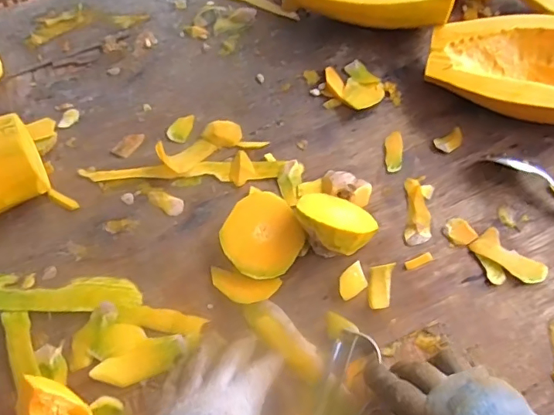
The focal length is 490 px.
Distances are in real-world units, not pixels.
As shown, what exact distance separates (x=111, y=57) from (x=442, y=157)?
413mm

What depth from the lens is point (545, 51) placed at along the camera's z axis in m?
0.519

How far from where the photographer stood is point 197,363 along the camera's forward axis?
404 millimetres

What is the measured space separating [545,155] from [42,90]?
1.891 feet

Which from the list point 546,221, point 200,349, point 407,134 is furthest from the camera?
point 407,134

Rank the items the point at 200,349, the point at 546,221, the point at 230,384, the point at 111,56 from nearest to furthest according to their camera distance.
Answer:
the point at 230,384 < the point at 200,349 < the point at 546,221 < the point at 111,56

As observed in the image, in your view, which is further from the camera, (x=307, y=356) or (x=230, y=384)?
(x=307, y=356)

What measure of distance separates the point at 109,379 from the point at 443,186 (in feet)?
1.198

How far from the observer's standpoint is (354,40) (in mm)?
608

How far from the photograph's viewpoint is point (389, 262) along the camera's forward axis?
0.464 meters

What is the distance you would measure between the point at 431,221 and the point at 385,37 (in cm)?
25.4

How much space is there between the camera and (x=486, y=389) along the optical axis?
13.30 inches

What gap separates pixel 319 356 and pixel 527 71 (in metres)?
0.384

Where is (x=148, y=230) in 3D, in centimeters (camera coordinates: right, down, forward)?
(-12.6, 2.4, 51.0)

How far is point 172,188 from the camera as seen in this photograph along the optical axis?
1.746 ft

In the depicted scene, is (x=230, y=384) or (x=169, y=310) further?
(x=169, y=310)

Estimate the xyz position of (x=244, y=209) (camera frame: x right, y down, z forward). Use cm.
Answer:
(-2.9, 0.3, 47.8)

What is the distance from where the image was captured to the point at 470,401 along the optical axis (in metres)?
0.331

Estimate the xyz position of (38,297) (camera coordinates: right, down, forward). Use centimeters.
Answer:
(-22.0, 8.5, 48.1)

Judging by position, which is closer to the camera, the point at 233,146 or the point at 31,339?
the point at 31,339

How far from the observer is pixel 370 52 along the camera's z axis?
1.940 ft

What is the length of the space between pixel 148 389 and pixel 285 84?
14.09 inches

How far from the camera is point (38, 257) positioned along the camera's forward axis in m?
0.504
